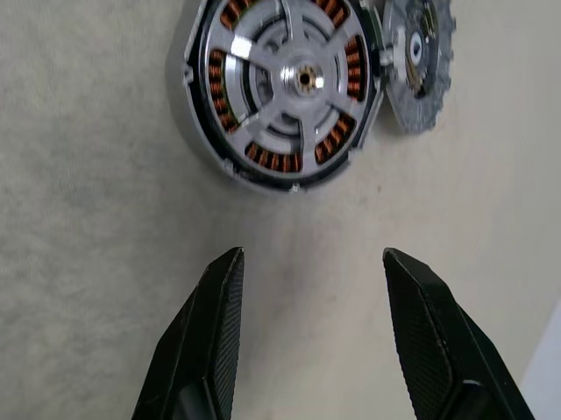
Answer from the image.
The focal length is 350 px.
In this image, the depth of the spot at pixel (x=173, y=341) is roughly 6.8 centimetres.
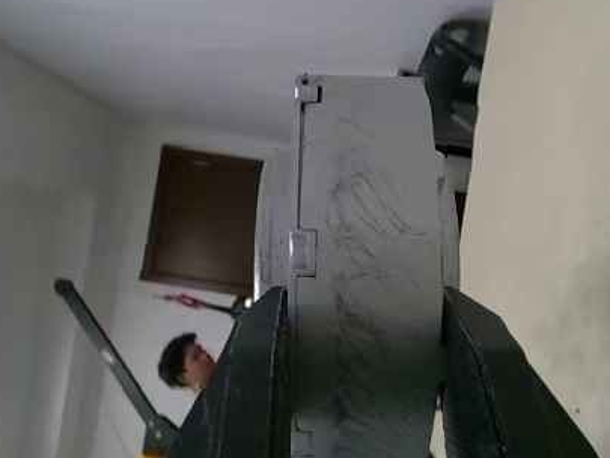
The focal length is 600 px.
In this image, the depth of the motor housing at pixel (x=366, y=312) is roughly 9.3 centimetres.
